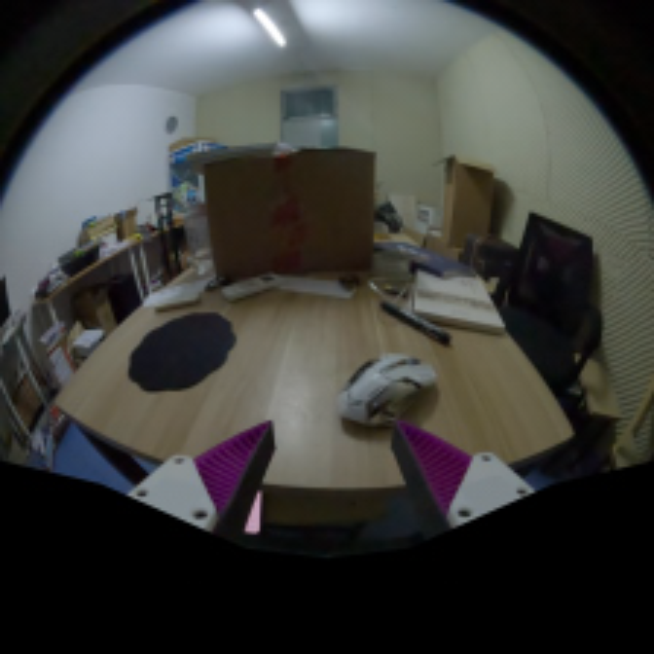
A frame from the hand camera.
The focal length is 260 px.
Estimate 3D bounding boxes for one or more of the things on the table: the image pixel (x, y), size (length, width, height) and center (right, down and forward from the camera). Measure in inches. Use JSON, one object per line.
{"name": "white computer mouse", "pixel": [378, 395], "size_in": [4.1, 2.1, 1.8], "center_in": [2.5, 2.6, 10.0]}

